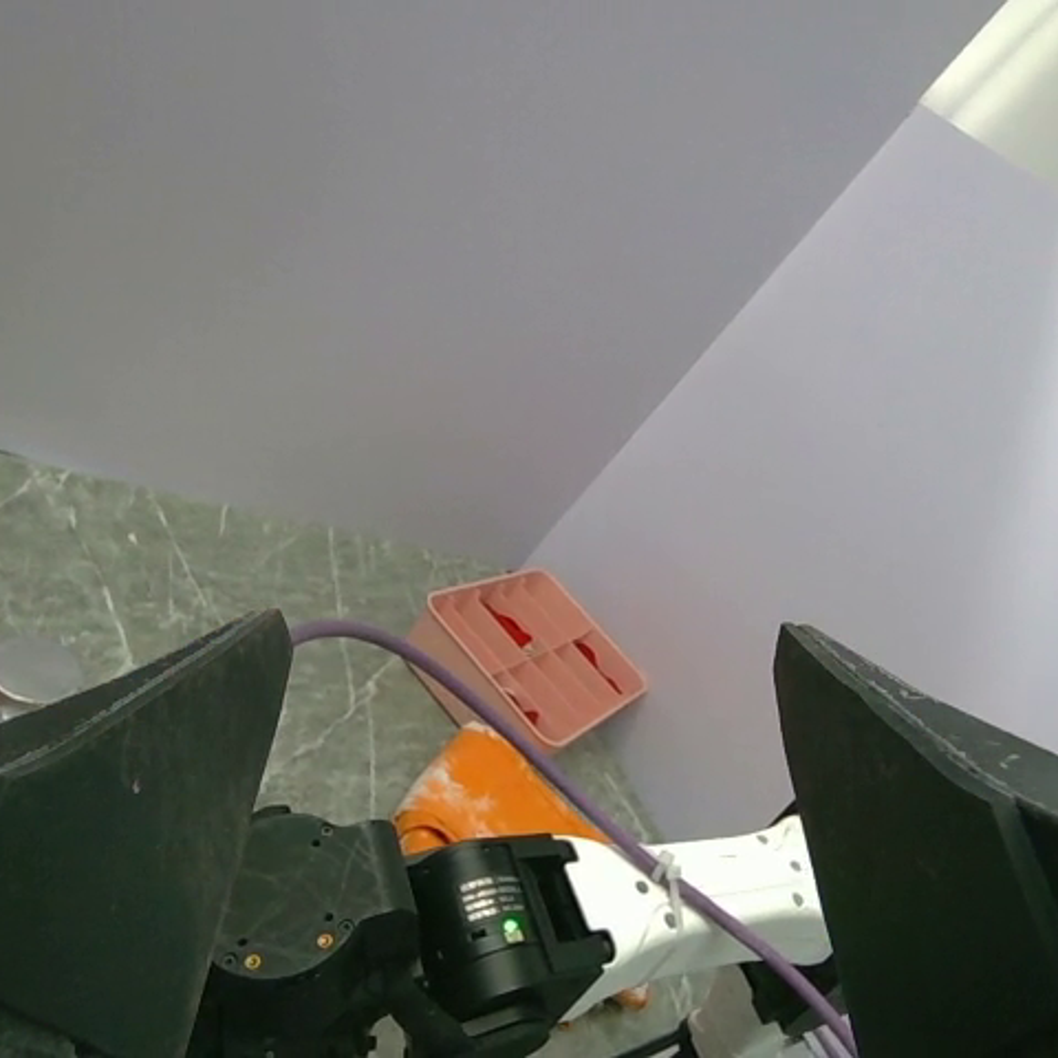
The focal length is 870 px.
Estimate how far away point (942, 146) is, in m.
1.077
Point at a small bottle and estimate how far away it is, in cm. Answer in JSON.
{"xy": [27, 673], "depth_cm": 52.5}
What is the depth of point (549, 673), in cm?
112.2
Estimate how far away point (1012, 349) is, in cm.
98.7
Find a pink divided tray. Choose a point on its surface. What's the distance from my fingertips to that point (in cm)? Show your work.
Where the fingertips would meet: at (531, 637), depth ≈ 14.9 cm
Pink divided tray: at (512, 633), depth ≈ 112.1 cm
Ahead = object depth - fingertip depth = 112.1 - 14.9 = 97.2 cm
Right of the fingertips ≈ -6.3 cm
Down from the fingertips ≈ 11.1 cm
Straight-line distance = √(ahead² + right² + down²) = √(97.2² + (-6.3)² + 11.1²) = 98.0 cm
